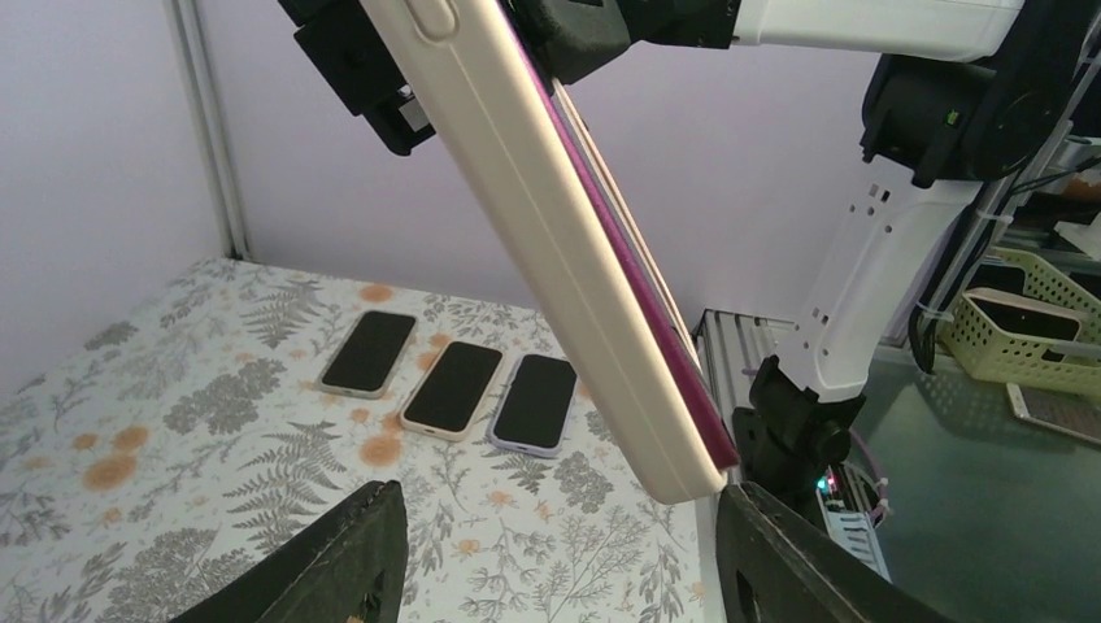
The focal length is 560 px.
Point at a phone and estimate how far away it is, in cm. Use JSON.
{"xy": [532, 412], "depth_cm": 61.6}
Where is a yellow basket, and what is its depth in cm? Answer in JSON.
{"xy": [999, 356], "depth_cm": 72.8}
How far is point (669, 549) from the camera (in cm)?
50.6
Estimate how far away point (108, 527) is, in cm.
46.6
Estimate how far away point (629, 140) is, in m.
0.72
